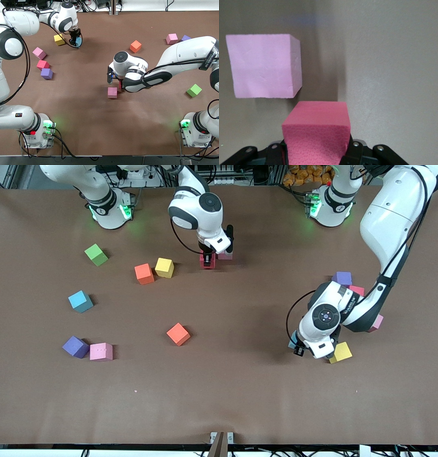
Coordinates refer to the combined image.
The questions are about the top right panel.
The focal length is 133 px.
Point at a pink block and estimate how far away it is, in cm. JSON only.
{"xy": [263, 65], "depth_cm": 13.1}
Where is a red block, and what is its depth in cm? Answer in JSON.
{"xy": [316, 132], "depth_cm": 11.5}
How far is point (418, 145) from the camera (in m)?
0.209
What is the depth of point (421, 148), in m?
0.210
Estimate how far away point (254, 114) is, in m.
0.206
